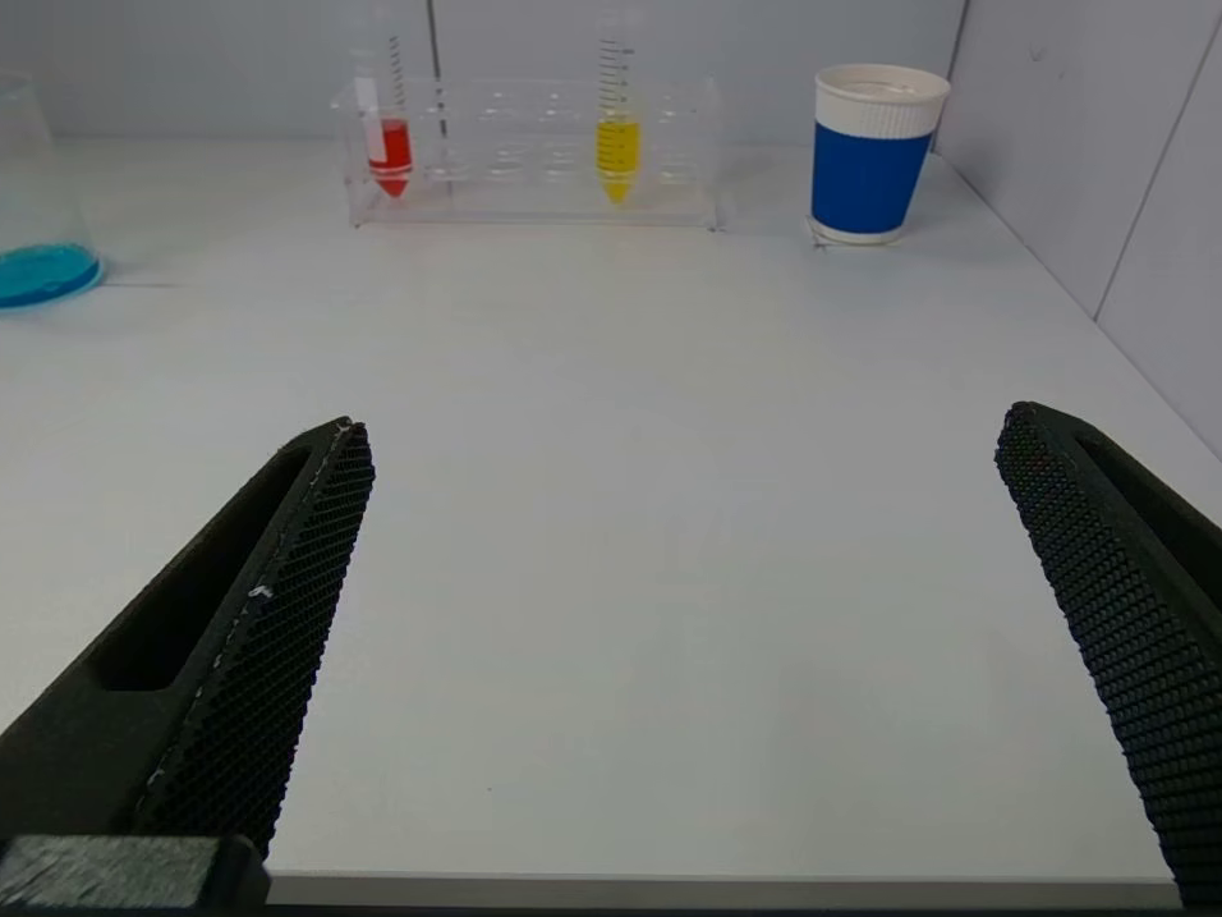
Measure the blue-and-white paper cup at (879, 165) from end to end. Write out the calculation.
True size: about 11.0 cm
Edges: (876, 243), (883, 65)
Apparent size = sqrt((883 - 876)^2 + (243 - 65)^2) = 178 px
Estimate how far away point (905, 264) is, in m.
0.506
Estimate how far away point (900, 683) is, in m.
0.263
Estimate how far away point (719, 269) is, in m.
0.496
